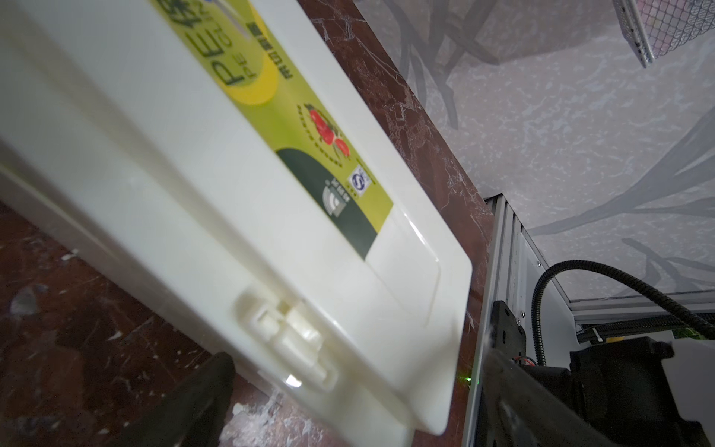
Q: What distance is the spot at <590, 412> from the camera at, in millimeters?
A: 196 millimeters
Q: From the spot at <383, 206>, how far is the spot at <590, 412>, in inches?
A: 9.4 inches
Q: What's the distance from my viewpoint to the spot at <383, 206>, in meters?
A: 0.113 meters
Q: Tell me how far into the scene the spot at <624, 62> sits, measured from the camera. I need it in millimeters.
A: 310 millimeters
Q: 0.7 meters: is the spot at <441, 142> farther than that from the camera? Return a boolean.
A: false
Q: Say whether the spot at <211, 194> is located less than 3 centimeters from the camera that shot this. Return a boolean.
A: false
